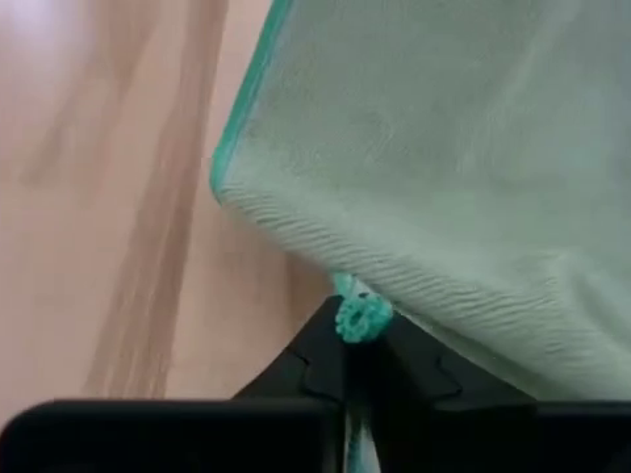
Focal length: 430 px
What depth would a depth sensor at the camera report for pixel <370, 221>? Use inches.
Answer: 6.2
What's the distance from my viewpoint to pixel <327, 158>? Use inches.
Answer: 6.4
Which has more distance from the camera: pixel <423, 344> or pixel <330, 134>?
Answer: pixel <330, 134>
Quick check: how far is pixel <76, 214> from pixel <330, 134>? Use inches.
Answer: 4.6
Say whether pixel <76, 214> is located less than 20 inches from the camera that shot this. Write 1 for yes and 0 for no.
Answer: 1
What depth does the camera see pixel <149, 238> at? Use inches.
Answer: 7.2
